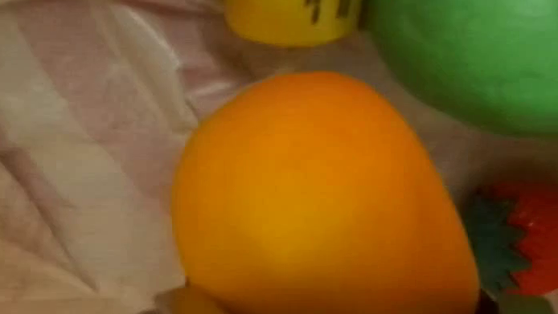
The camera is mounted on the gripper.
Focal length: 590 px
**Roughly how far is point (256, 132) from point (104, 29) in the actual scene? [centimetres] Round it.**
about 7 centimetres

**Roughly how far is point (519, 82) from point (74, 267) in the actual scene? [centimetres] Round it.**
about 16 centimetres

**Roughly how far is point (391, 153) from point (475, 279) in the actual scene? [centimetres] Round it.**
about 4 centimetres

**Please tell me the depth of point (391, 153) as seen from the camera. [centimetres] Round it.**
about 13 centimetres

